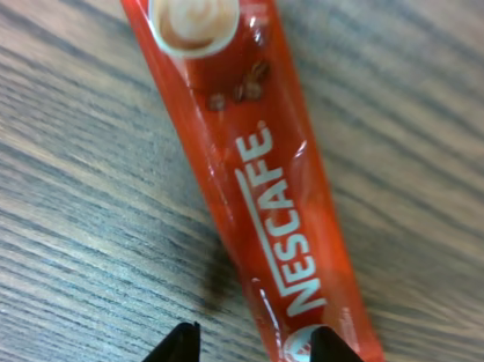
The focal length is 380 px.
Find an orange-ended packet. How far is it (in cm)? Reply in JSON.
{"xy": [215, 50], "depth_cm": 7.7}
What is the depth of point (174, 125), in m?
0.086
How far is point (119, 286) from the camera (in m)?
0.102
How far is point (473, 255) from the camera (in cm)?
10.3
